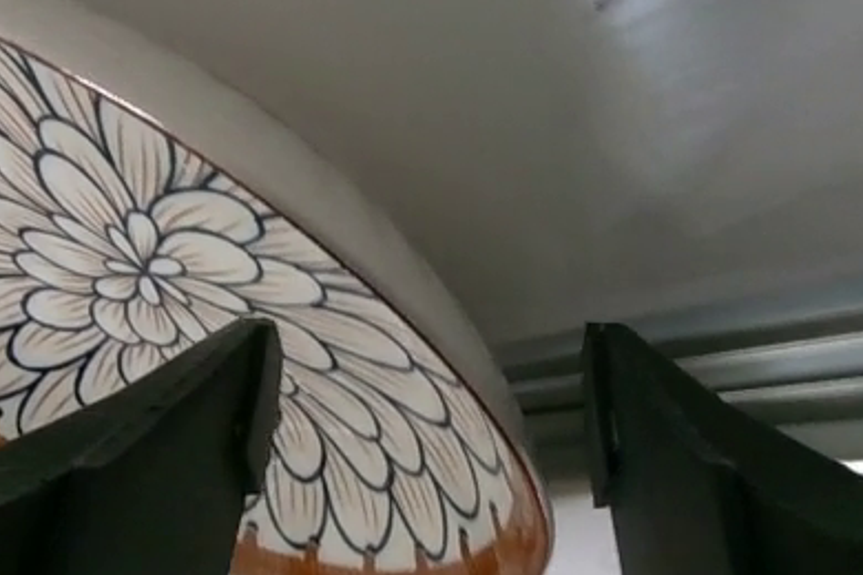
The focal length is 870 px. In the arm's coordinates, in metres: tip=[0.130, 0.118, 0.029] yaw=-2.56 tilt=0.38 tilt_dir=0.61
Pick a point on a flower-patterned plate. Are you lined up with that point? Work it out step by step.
Flower-patterned plate: pixel (67, 257)
Going straight down, the gripper lands at: (471, 252)
Offset right in the picture ~ -0.097 m
Offset up in the picture ~ -0.032 m
Picture right, in the arm's axes = (cos(yaw), sin(yaw)) = (cos(-2.56), sin(-2.56)) = (-0.836, -0.549)
Picture up, in the arm's axes = (-sin(yaw), cos(yaw)) = (0.549, -0.836)
Move = offset right * picture right + offset up * picture up = -0.097 * (-0.836, -0.549) + (-0.032) * (0.549, -0.836) = (0.064, 0.080) m
New position = tip + move = (0.130, 0.118) + (0.064, 0.080) = (0.194, 0.198) m
Length of the move = sqrt(0.064**2 + 0.080**2) = 0.102 m
Lined up (within 0.02 m)? 0.102 >= 0.02, so no
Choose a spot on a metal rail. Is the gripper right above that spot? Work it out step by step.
Metal rail: pixel (841, 346)
Going straight down, the gripper lands at: (471, 252)
Offset right in the picture ~ 0.066 m
Offset up in the picture ~ 0.002 m
Picture right, in the arm's axes = (cos(yaw), sin(yaw)) = (cos(-2.56), sin(-2.56)) = (-0.836, -0.549)
Picture up, in the arm's axes = (-sin(yaw), cos(yaw)) = (0.549, -0.836)
Move = offset right * picture right + offset up * picture up = 0.066 * (-0.836, -0.549) + 0.002 * (0.549, -0.836) = (-0.054, -0.038) m
New position = tip + move = (0.130, 0.118) + (-0.054, -0.038) = (0.076, 0.080) m
Length of the move = sqrt((-0.054)**2 + (-0.038)**2) = 0.066 m
Lined up (within 0.02 m)? 0.066 >= 0.02, so no
